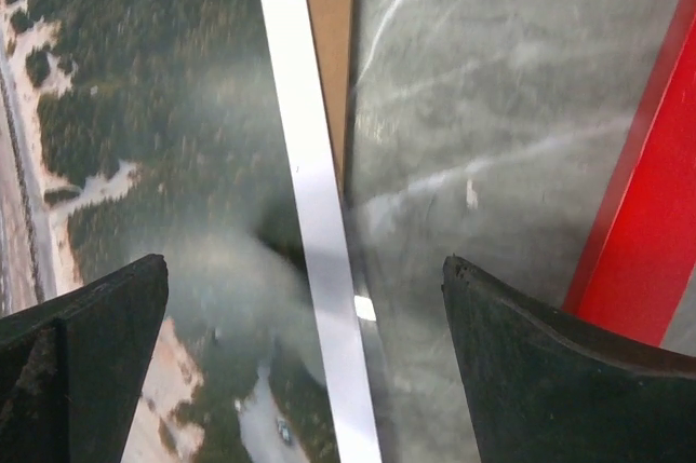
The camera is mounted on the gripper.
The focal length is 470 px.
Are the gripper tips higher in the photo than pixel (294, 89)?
No
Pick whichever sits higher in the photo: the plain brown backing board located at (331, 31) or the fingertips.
The plain brown backing board located at (331, 31)
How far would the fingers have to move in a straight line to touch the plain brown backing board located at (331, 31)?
About 76 millimeters
